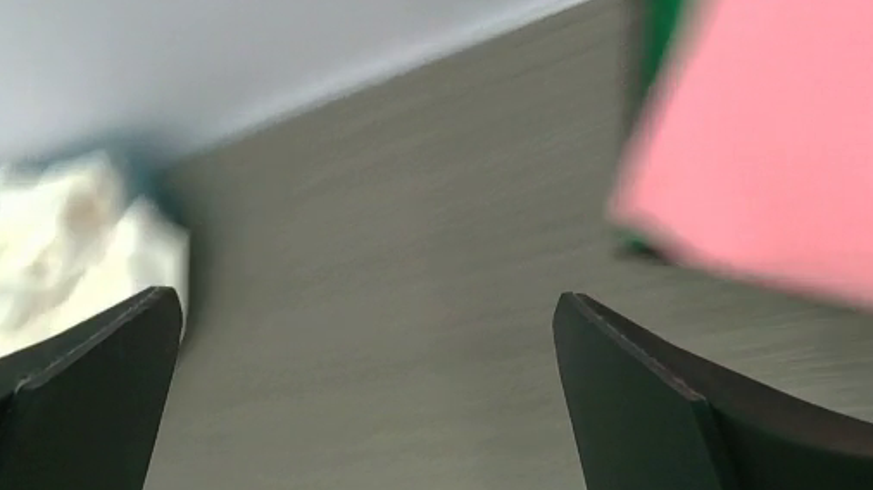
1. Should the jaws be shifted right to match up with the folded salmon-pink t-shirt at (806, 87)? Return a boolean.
True
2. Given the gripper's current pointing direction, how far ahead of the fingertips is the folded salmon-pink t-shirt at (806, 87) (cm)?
I'd say 20.1 cm.
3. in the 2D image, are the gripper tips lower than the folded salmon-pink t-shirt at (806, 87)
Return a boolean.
True.
